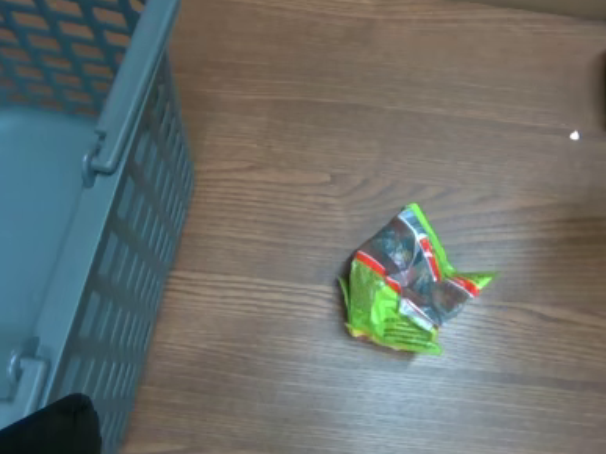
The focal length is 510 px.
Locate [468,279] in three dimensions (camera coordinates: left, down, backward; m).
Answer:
(-0.170, 0.053, -0.502)

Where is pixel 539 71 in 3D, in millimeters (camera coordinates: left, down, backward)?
(-287, -189, -593)

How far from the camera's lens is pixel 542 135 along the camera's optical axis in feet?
1.859

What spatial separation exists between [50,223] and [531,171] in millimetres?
515

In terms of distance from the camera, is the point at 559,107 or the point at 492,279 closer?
the point at 492,279

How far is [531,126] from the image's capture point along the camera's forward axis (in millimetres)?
571

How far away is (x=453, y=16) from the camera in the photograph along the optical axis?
0.619 m

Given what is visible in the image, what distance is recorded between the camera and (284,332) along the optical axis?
19.89 inches

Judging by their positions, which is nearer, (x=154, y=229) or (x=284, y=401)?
(x=154, y=229)

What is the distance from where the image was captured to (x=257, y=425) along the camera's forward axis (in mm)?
480

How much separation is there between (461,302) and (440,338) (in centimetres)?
4.4

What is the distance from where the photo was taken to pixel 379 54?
604 mm

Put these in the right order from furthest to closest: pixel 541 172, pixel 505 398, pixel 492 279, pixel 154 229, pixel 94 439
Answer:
pixel 541 172, pixel 492 279, pixel 505 398, pixel 154 229, pixel 94 439

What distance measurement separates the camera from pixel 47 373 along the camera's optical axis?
0.753 ft

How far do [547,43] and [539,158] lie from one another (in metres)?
0.161

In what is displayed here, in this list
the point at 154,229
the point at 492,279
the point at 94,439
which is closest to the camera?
the point at 94,439

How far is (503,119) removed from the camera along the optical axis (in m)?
0.574

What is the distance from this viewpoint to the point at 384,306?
455 millimetres

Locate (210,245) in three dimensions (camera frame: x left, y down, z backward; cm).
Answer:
(9.3, 1.9, -53.6)

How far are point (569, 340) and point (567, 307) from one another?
0.034 metres

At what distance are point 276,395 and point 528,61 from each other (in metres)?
0.483

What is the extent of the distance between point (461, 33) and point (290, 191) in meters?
0.293

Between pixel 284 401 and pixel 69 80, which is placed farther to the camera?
pixel 69 80
